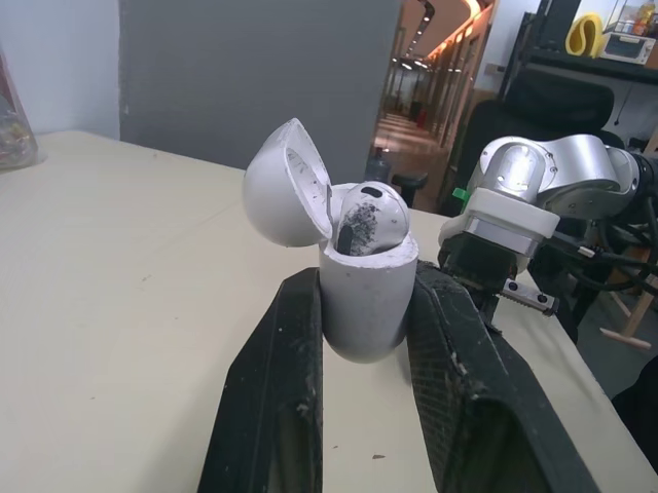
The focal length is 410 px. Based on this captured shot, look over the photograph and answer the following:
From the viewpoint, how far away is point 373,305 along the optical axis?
0.08 metres

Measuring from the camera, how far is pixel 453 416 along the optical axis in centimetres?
6.2

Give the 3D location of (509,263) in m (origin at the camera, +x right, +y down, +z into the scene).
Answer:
(0.115, 0.010, 0.258)

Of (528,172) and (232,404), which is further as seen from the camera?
(528,172)

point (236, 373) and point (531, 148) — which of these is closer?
point (236, 373)

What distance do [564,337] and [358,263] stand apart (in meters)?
0.36

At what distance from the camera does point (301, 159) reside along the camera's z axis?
0.08 metres

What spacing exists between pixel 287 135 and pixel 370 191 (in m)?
0.02

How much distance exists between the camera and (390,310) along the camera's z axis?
0.08 metres

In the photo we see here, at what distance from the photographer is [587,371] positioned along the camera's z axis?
1.042 feet

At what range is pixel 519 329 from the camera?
0.35m

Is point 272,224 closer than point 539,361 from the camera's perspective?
Yes

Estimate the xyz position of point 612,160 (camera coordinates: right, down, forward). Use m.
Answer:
(0.209, -0.065, 0.296)

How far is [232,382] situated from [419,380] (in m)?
0.03

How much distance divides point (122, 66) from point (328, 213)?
85.9cm

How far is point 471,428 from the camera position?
0.06 metres

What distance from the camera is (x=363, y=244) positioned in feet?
0.25

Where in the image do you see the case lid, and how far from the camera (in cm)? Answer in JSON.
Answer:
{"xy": [287, 185], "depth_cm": 7.0}
